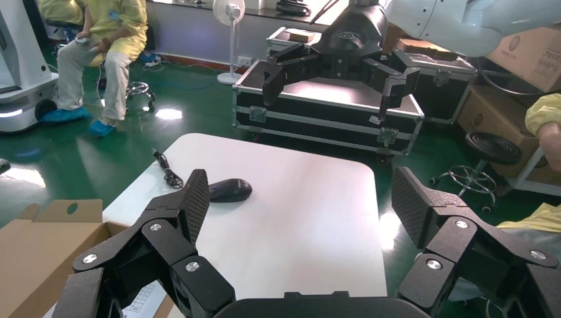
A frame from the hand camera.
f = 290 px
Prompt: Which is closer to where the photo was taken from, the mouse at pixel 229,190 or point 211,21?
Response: The mouse at pixel 229,190

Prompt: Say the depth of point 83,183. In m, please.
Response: 1.70 m

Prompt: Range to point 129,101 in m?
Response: 2.67 m

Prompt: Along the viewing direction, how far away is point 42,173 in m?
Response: 1.75 m

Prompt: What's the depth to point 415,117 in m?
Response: 1.80 m

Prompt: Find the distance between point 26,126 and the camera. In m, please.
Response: 2.06 m

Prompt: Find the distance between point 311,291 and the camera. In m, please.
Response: 0.48 m

